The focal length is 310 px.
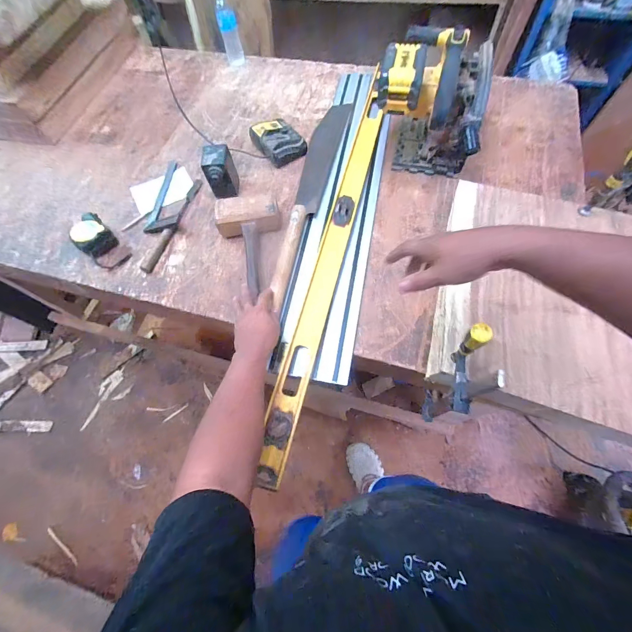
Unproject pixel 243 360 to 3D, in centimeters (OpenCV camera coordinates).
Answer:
(-11.7, 7.2, 49.8)

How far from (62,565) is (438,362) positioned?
1.58 metres

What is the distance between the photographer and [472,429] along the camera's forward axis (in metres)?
1.32

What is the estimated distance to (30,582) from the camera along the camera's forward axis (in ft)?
3.58

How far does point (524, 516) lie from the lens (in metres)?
0.24

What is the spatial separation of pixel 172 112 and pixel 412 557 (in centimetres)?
124.3

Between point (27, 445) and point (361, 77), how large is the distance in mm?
2031

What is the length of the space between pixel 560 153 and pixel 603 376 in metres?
0.61

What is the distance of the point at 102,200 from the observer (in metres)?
0.85

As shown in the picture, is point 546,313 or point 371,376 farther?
point 371,376

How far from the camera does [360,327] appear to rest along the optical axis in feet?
2.10

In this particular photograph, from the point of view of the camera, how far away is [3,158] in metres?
0.95

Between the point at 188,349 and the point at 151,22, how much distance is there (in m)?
2.02

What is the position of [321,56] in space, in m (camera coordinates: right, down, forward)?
(0.036, -1.700, 2.026)

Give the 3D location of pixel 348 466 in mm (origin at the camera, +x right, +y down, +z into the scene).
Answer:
(136, 629, 1295)

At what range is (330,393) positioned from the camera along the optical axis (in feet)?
4.57

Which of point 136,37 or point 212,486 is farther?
point 136,37

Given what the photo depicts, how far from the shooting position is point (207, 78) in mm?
1058

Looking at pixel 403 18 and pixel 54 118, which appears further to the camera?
pixel 403 18

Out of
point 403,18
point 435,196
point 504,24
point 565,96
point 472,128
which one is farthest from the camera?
point 403,18

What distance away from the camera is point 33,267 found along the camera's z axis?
758 mm

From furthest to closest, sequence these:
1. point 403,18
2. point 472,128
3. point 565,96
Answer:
point 403,18, point 565,96, point 472,128

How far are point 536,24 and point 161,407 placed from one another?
2416 millimetres
